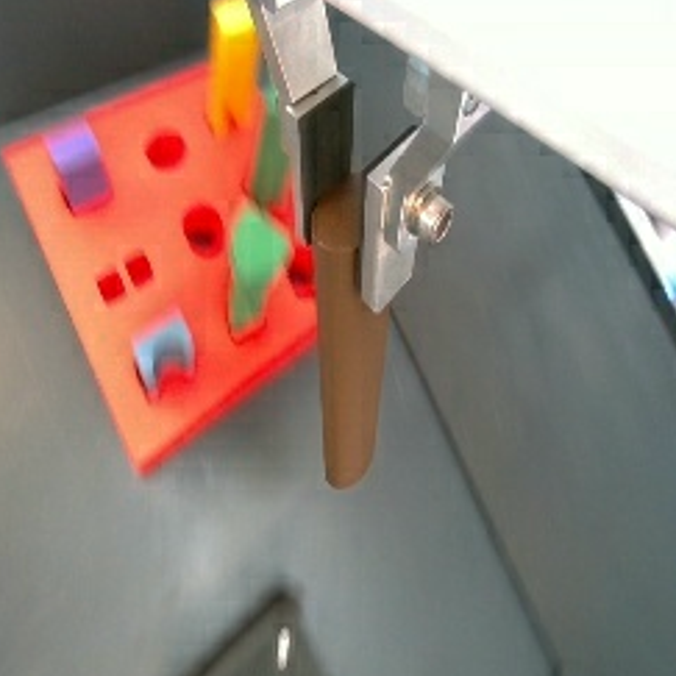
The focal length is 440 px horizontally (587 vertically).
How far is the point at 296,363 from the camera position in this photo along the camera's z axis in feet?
1.457

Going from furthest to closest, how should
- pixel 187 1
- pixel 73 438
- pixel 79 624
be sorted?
pixel 187 1
pixel 73 438
pixel 79 624

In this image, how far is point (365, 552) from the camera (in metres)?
0.423

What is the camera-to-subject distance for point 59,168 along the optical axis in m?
0.317

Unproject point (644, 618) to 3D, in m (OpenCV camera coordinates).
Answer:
(0.288, 0.198, 0.411)

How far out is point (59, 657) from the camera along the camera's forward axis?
0.330 metres

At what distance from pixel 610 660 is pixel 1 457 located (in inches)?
22.52

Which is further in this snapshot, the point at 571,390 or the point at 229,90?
the point at 571,390

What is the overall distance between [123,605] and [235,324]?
0.639 ft

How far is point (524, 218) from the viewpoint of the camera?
0.421 metres

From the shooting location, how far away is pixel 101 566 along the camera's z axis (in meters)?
0.352

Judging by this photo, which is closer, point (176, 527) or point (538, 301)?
point (176, 527)

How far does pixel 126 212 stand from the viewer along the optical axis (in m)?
0.374

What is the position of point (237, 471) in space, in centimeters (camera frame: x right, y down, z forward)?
(-9.3, 9.3, 40.2)

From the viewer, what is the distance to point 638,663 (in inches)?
16.42

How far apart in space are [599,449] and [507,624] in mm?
166

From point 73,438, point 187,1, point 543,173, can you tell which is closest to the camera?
point 73,438

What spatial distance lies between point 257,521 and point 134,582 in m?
0.107

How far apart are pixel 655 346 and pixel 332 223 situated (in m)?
0.378

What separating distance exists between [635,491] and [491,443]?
0.130 meters

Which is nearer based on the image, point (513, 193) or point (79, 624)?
point (79, 624)

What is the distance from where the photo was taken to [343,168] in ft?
0.478

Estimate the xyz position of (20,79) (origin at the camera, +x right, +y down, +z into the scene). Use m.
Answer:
(-0.291, -0.178, 0.389)
